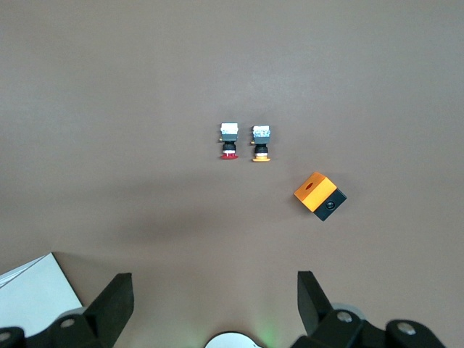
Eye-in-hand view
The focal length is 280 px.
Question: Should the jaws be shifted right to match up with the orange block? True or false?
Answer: true

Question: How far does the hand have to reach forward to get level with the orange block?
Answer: 40.5 cm

